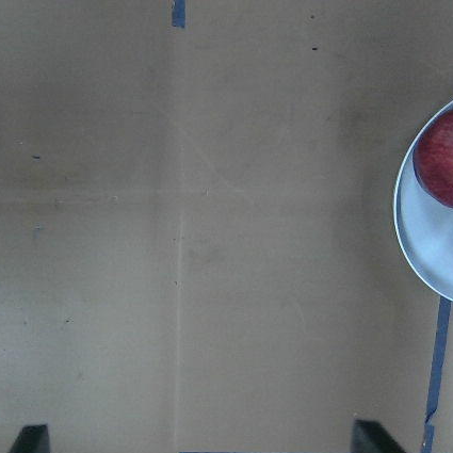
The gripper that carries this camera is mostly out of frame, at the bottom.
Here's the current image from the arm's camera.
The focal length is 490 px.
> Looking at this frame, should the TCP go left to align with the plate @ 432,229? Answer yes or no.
No
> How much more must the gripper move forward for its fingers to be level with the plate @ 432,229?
Still 25.7 centimeters.
